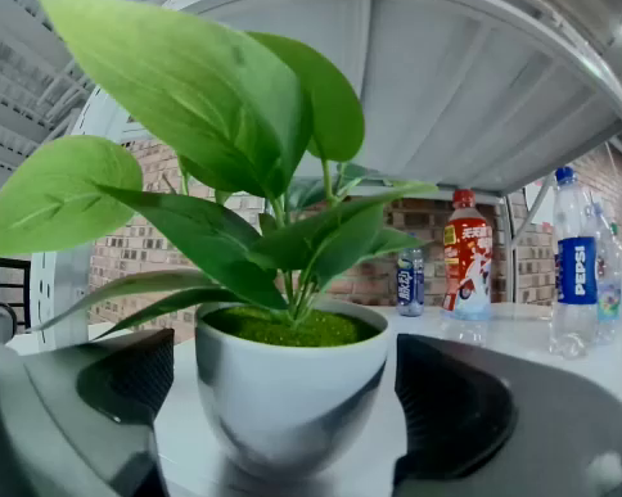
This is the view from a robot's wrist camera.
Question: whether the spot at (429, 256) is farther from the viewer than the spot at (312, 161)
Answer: yes

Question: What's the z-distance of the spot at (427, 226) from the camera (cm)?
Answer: 67.2 centimetres

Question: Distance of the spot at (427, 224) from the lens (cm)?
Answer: 67.3 centimetres

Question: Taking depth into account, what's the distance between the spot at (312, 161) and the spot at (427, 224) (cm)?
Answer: 47.6 centimetres

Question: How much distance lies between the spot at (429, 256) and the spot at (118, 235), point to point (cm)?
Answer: 147.6 centimetres

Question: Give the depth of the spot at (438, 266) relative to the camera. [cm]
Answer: 65.5 centimetres

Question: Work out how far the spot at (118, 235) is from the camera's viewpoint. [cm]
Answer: 75.5 centimetres

